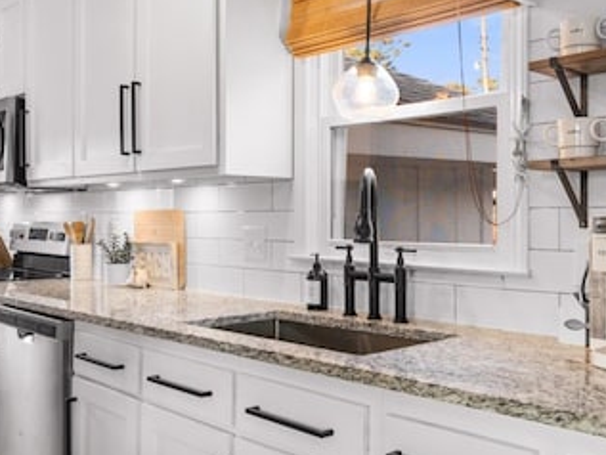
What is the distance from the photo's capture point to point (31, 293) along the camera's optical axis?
3101 millimetres

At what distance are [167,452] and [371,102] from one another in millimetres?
1147

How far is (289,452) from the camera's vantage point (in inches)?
70.4

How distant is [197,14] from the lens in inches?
103

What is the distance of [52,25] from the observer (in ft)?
11.3

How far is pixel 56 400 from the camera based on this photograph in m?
2.65

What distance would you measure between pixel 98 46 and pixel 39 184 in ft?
2.68

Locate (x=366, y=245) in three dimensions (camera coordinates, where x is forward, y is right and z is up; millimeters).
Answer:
(2496, 207, -58)

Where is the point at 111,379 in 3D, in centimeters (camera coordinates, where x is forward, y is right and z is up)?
(241, -60, -47)

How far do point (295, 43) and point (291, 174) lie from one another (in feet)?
1.53

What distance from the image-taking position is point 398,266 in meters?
2.28

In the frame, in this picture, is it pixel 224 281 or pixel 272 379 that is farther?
pixel 224 281

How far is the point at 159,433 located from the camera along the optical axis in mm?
2199

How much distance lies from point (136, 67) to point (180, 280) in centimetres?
89

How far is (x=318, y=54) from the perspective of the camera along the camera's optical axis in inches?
105

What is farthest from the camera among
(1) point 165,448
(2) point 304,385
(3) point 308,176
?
(3) point 308,176

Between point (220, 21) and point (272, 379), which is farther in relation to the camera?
point (220, 21)

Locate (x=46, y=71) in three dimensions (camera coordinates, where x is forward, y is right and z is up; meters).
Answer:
(3.49, -1.18, 0.72)

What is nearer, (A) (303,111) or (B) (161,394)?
(B) (161,394)

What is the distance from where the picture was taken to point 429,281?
90.6 inches

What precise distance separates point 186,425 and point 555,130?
4.09 feet

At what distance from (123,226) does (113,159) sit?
2.07ft

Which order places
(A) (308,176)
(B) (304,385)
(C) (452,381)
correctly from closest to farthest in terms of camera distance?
(C) (452,381), (B) (304,385), (A) (308,176)
